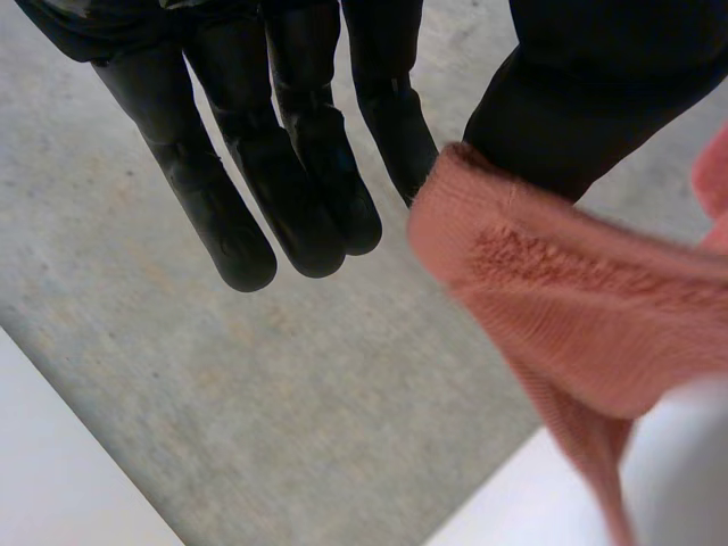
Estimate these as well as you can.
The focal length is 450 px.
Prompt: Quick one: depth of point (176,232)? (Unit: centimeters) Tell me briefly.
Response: The distance from the camera to point (176,232) is 71.0 centimeters.

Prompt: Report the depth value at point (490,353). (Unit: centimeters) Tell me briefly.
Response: Along the camera's viewing axis, point (490,353) is 72.0 centimeters out.

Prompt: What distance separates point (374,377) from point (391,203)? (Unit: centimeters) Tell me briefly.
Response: Straight-line distance, point (374,377) to point (391,203): 28.3 centimeters.

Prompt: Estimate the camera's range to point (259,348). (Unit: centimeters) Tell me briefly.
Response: Point (259,348) is at a depth of 70.0 centimeters.

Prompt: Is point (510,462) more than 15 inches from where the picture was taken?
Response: Yep.

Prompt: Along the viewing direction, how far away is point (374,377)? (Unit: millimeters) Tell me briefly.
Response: Measured from the camera, point (374,377) is 705 millimeters away.

